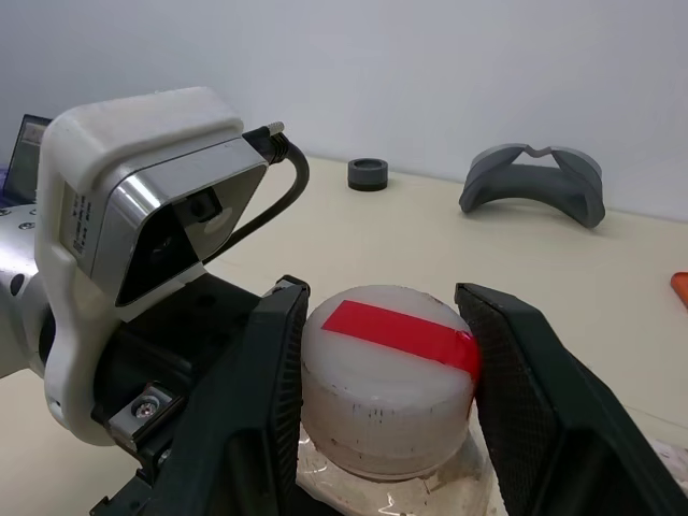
Where along the depth axis is point <569, 161>, counting from the camera (m)?
Answer: approx. 0.491 m
I'm trying to figure out how much farther back point <20, 237> is than point <251, 354>. Any idea (m)?
Answer: approx. 0.086 m
Compute the depth of point <607, 388> in camera coordinates. (in m)
Answer: approx. 0.064 m
Is the distance from the camera to point <251, 341> smaller than the distance from the camera to point <123, 272>? Yes or no?
Answer: yes
